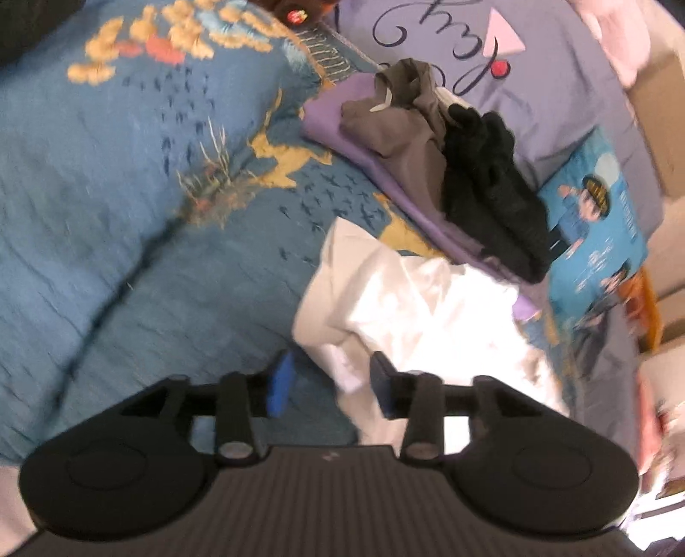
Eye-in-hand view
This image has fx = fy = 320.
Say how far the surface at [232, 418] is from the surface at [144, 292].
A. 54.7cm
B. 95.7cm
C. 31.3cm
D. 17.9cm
D
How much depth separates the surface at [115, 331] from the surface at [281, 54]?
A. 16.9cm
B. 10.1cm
A
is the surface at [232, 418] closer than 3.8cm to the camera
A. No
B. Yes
A
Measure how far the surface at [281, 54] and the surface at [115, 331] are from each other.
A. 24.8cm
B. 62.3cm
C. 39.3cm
C
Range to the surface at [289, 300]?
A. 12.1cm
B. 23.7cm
B
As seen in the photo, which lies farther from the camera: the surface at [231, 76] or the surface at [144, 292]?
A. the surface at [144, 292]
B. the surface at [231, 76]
B
